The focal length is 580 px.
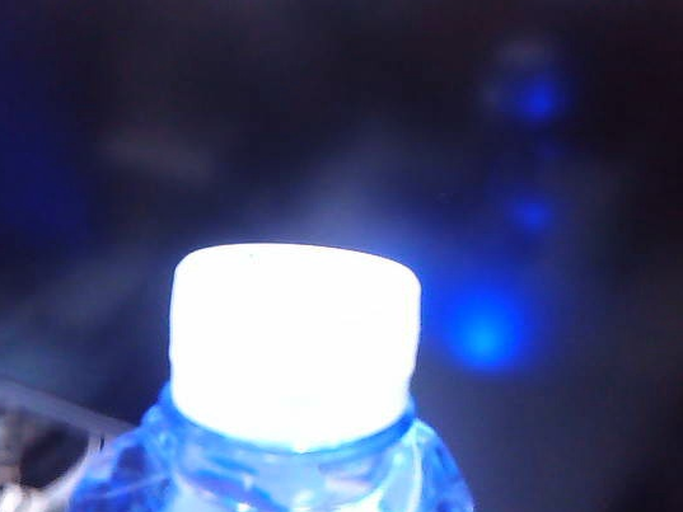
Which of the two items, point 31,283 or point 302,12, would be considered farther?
point 31,283

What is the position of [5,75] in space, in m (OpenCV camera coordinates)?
(-0.165, -0.089, 0.285)

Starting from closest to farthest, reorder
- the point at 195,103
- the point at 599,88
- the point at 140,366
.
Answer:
the point at 599,88 < the point at 195,103 < the point at 140,366

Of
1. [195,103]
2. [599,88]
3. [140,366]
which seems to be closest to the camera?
[599,88]

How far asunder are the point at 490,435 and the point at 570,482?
0.042 meters

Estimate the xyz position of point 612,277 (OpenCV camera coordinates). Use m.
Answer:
(0.106, 0.008, 0.226)

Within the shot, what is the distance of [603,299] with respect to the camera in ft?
0.757

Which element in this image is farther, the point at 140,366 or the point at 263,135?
the point at 140,366

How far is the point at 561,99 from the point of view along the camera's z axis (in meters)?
0.205

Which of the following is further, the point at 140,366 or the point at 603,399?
the point at 140,366

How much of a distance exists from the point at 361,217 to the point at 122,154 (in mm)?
122

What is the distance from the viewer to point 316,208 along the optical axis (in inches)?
10.14

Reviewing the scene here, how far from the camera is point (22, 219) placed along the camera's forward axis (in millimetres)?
323

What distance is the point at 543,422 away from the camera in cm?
26.5

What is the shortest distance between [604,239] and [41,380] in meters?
0.345

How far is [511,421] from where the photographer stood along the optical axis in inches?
10.67

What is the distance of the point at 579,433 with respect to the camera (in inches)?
10.26

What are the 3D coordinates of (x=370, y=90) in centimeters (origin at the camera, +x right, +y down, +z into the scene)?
(1.2, -6.5, 22.6)

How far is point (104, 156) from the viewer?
28.5cm

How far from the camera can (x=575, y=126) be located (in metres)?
0.207

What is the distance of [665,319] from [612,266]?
0.097 feet

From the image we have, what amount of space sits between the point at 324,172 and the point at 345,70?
0.143 ft

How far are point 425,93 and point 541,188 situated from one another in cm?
5.7
